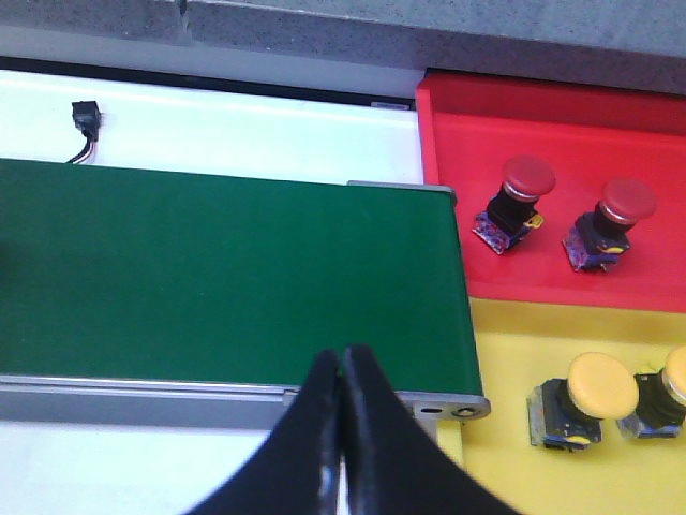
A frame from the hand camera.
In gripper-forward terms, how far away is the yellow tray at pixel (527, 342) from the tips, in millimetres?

239 mm

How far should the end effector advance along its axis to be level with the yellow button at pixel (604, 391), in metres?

0.144 m

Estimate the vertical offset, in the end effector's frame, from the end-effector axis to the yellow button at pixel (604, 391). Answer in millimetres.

Down: 103 mm

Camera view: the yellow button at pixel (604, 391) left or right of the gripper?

Right

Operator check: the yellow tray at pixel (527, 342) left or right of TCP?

Right

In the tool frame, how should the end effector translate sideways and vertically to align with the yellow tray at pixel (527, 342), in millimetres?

Right: 131 mm and down: 130 mm

